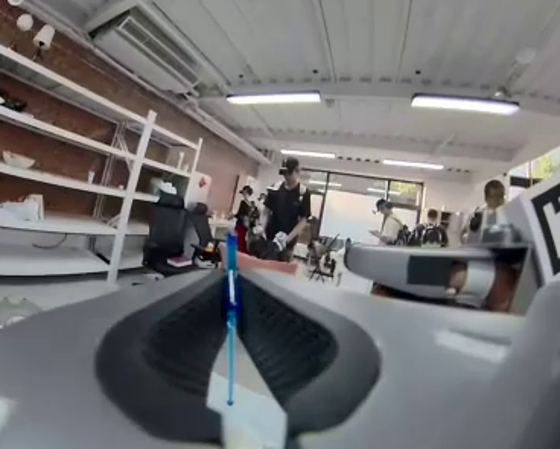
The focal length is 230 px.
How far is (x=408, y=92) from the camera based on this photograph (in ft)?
7.229

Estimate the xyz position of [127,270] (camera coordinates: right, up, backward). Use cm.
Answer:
(-185.8, -67.1, -253.9)

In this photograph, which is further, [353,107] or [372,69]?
[353,107]

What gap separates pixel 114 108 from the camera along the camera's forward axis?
5.253ft

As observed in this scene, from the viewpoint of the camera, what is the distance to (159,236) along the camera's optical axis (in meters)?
2.260

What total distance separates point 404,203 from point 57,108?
21.995 ft

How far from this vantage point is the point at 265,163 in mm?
5464

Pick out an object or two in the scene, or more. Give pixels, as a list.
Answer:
- blue stick (230, 321)

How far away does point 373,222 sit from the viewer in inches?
220.50

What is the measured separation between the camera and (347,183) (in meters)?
5.754

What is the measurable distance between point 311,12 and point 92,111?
2.506 meters

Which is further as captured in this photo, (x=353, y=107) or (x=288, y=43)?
(x=353, y=107)

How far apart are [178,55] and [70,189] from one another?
1990 millimetres

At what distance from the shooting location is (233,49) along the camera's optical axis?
2002 mm

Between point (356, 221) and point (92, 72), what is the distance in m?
5.839

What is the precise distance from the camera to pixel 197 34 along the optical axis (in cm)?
173.7

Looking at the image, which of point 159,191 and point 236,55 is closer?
point 236,55

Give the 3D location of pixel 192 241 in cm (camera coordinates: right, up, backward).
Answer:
(-119.4, -26.9, -309.7)
